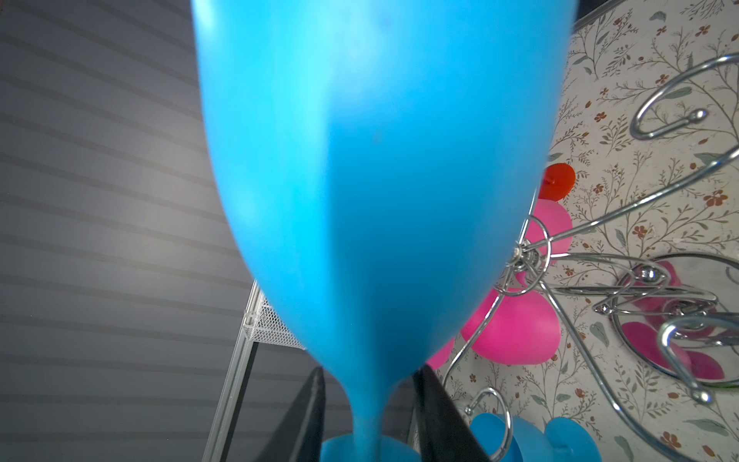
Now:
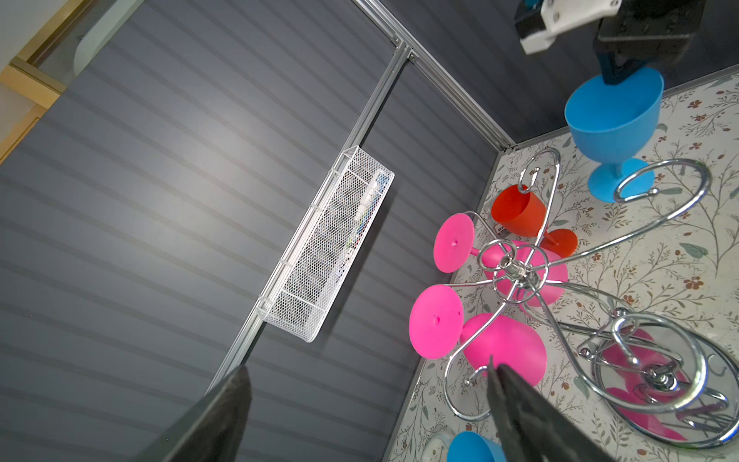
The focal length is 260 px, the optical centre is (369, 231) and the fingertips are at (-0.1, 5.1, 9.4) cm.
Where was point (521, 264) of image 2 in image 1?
[516, 244]
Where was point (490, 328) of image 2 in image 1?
[492, 318]
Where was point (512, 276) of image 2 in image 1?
[508, 262]
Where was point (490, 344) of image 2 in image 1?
[496, 330]
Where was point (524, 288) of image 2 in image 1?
[523, 271]
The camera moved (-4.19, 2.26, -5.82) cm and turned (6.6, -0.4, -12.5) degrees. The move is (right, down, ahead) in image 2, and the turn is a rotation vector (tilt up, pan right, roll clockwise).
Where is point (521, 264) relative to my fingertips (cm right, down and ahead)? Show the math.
In image 1: (516, 244)
Lens distortion: small
Without the rotation = (516, 244) rotated by (-6.6, 0.4, 12.5) degrees = (512, 307)
Disparity in y = 307 - 264 = 43 px
Pixels from centre = 307 - 231 = 76 px
Depth = (focal length · move down - pixels from centre · move ahead) / disparity = (260 · 2.26 - 76 · (-5.82)) / 43 = (587.6 - (-442.32)) / 43 = 1029.92 / 43 = 24.0 cm
Right of the camera = (x - centre x) · depth / focal length = (521 - 369) · 24.0 / 260 = 14.0 cm
Down from the camera = (y - centre y) · depth / focal length = (264 - 231) · 24.0 / 260 = 3.0 cm
Offset = (right, down, depth) - fingertips = (14.0, 3.0, 24.0) - (-0.1, 5.1, 9.4) = (14.1, -2.1, 14.6) cm
Between the fingers? no
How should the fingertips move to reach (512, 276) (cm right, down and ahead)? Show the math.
In image 1: (508, 262)
Lens distortion: small
Without the rotation = (508, 262) rotated by (-6.6, 0.4, 12.5) degrees = (501, 324)
Disparity in y = 324 - 276 = 48 px
Pixels from centre = 324 - 231 = 93 px
Depth = (focal length · move down - pixels from centre · move ahead) / disparity = (260 · 2.26 - 93 · (-5.82)) / 48 = (587.6 - (-541.26)) / 48 = 1128.86 / 48 = 23.5 cm
Right of the camera ≈ 13.0 cm
Down from the camera ≈ 3.8 cm
Offset = (right, down, depth) - fingertips = (13.0, 3.8, 23.5) - (-0.1, 5.1, 9.4) = (13.1, -1.3, 14.1) cm
Between the fingers? no
